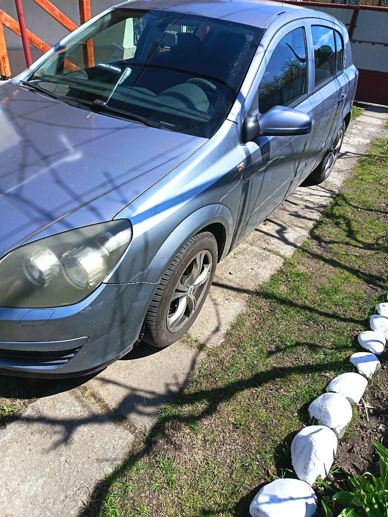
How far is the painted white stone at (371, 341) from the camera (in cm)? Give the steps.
Opposite edges: (358, 335), (384, 349)
Real size ≈ 16.4 cm
Size in the image = sqrt((384 - 358)^2 + (349 - 335)^2) = 30 px
Focal length ≈ 360 px
Depth = focal length * real size / size in the image = 360 * 16.4 / 30 = 196.8 cm
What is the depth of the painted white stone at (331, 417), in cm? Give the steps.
Opposite edges: (311, 402), (345, 429)
Real size ≈ 19.6 cm
Size in the image = sqrt((345 - 311)^2 + (429 - 402)^2) = 43 px
Depth = focal length * real size / size in the image = 360 * 19.6 / 43 = 164.1 cm
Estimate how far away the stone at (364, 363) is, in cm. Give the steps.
Opposite edges: (354, 353), (372, 376)
Real size ≈ 15.0 cm
Size in the image = sqrt((372 - 354)^2 + (376 - 353)^2) = 29 px
Depth = focal length * real size / size in the image = 360 * 15.0 / 29 = 186.2 cm
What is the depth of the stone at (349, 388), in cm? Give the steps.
Opposite edges: (331, 380), (361, 397)
Real size ≈ 16.7 cm
Size in the image = sqrt((361 - 331)^2 + (397 - 380)^2) = 34 px
Depth = focal length * real size / size in the image = 360 * 16.7 / 34 = 176.8 cm
